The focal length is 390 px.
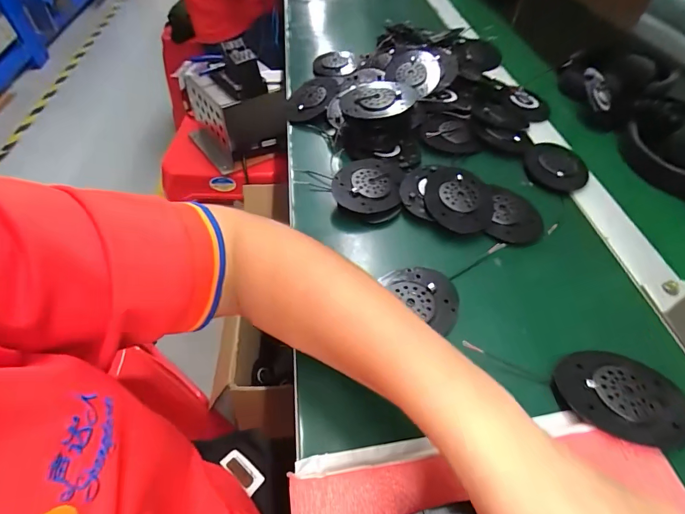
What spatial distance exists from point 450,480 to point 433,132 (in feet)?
1.196

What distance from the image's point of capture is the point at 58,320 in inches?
7.06

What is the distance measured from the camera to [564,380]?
272 mm

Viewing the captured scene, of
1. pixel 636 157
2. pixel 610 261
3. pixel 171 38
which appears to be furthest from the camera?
pixel 171 38

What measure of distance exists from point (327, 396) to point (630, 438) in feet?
0.651

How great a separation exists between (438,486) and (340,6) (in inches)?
35.80

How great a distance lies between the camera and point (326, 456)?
9.79 inches

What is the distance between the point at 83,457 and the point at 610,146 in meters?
0.622

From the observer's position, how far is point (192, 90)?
82.9cm

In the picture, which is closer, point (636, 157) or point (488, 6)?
point (636, 157)

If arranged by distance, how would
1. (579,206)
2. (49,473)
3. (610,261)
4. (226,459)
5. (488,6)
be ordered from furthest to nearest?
(488,6) → (226,459) → (579,206) → (610,261) → (49,473)

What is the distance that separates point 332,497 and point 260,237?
162 millimetres

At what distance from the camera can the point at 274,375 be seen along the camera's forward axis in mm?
918

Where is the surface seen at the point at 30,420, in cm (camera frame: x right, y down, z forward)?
(-12.3, 6.5, 15.2)

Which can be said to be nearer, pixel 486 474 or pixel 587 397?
pixel 486 474

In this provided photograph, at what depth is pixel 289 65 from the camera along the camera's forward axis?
61.0 centimetres

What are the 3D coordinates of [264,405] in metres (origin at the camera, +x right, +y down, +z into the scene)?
(-0.145, 0.274, 0.712)

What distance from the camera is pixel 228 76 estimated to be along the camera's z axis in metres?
0.771

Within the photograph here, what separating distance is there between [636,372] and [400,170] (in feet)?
0.895

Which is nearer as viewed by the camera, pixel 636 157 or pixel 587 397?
pixel 587 397

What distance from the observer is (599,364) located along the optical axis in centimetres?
28.3

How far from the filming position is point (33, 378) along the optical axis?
15.6 cm

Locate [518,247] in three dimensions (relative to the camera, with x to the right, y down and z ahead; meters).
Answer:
(0.165, -0.009, 0.361)
